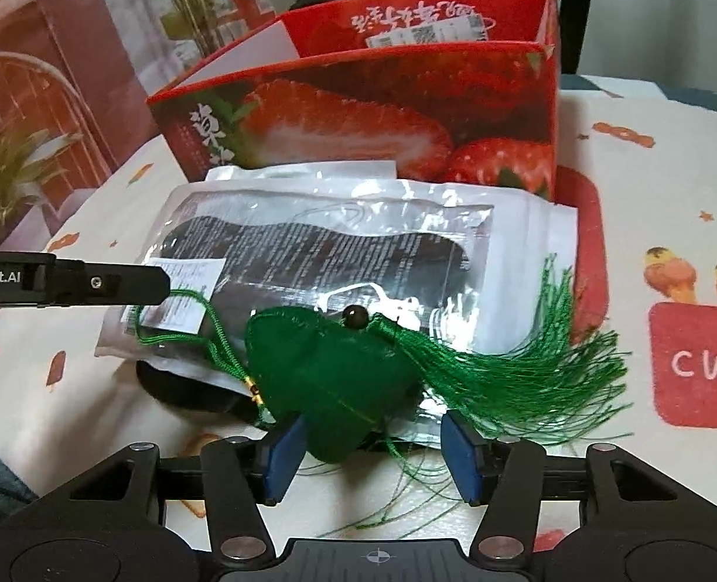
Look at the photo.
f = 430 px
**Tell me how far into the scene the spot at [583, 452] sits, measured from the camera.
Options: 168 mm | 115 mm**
168 mm

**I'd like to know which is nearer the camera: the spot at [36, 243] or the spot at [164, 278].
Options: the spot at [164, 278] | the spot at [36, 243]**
the spot at [164, 278]

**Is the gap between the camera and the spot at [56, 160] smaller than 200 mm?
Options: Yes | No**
No

